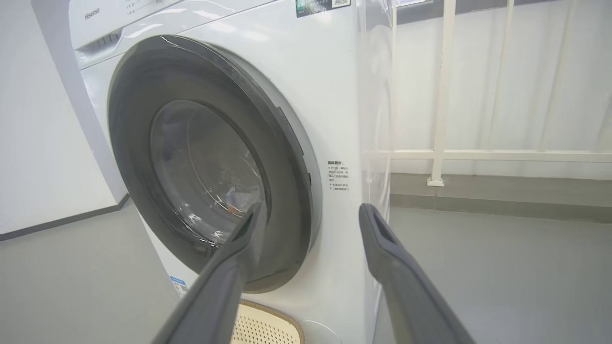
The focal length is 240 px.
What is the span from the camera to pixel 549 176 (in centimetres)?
99.0

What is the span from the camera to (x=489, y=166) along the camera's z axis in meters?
1.073

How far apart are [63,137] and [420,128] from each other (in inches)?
78.53

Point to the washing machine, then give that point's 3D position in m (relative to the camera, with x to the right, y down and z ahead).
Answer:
[330,95], at (0.033, -0.101, 0.299)

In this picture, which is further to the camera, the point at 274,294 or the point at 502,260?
the point at 502,260

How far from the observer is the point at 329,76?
0.291 metres

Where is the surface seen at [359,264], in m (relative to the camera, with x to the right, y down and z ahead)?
(0.090, 0.150, 0.383)

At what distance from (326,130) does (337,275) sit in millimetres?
260

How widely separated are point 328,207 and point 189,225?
0.341 m

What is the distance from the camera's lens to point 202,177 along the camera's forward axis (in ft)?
1.823

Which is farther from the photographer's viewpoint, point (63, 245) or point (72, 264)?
point (63, 245)

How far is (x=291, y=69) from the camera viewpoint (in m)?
0.306

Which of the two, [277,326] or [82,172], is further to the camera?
[82,172]

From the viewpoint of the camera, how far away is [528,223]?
2.874 feet

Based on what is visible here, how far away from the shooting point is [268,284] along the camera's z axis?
417 millimetres

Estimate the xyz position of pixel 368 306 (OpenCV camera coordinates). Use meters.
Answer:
(0.124, 0.258, 0.445)

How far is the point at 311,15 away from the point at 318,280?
425 millimetres

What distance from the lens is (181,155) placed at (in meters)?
0.536
